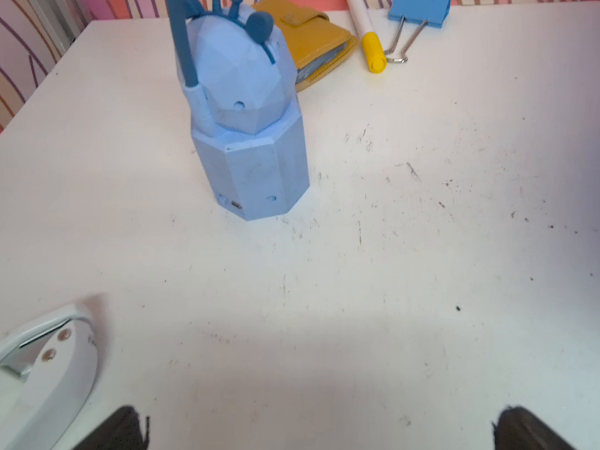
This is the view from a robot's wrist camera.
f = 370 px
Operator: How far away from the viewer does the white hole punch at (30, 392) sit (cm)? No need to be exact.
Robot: 16 centimetres from the camera.
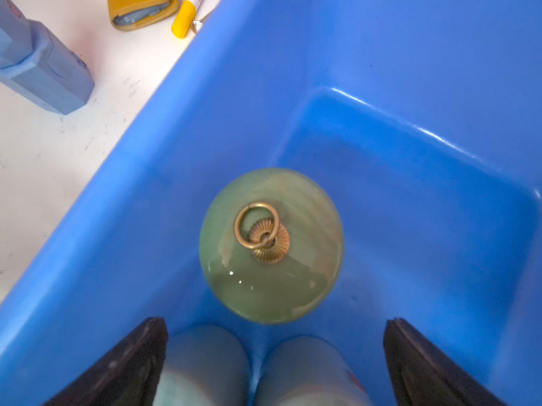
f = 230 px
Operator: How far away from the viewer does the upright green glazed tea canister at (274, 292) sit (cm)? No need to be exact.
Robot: 12 centimetres from the camera.
